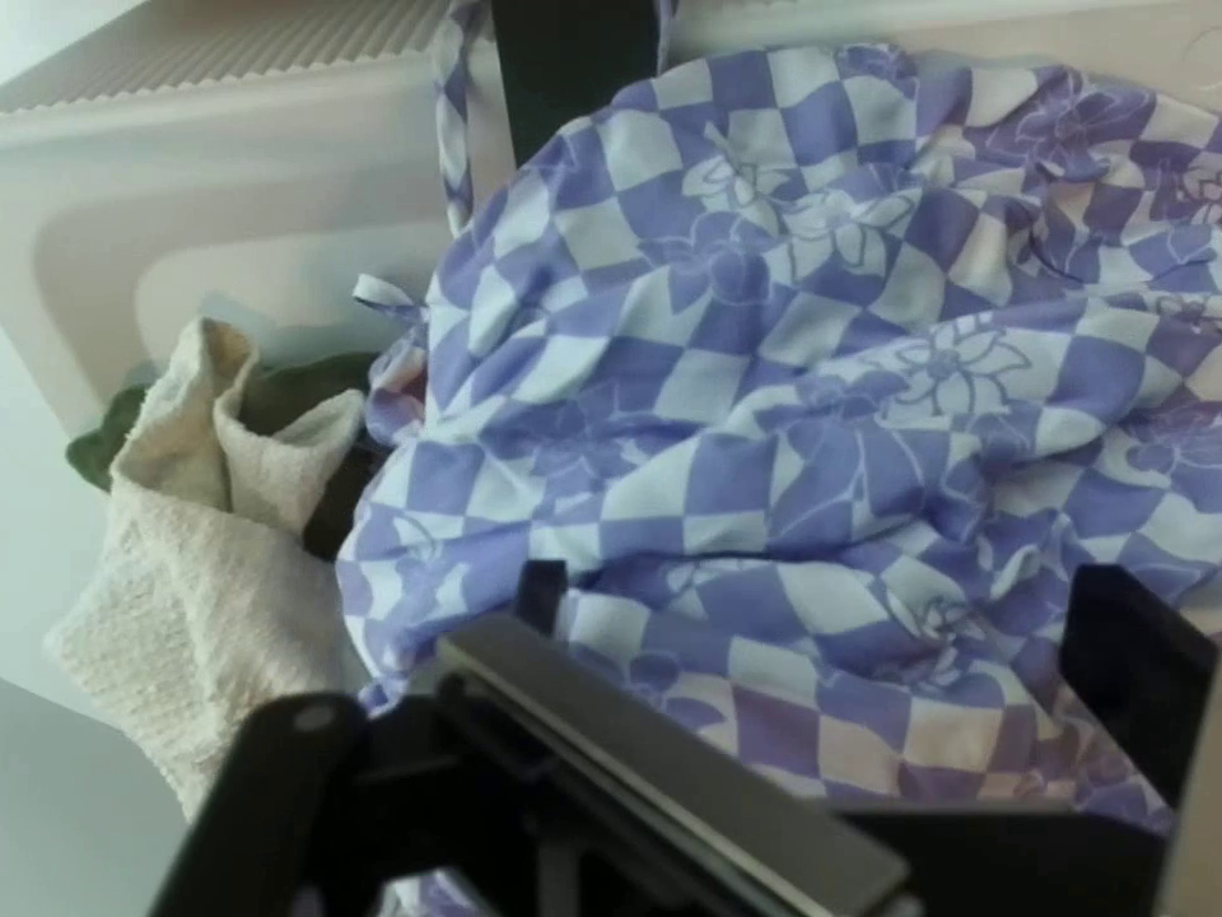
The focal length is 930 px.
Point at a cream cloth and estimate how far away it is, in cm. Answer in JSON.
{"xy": [195, 586], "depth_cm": 24.5}
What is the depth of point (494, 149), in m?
0.239
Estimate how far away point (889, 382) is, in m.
0.170
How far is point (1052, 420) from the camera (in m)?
0.164
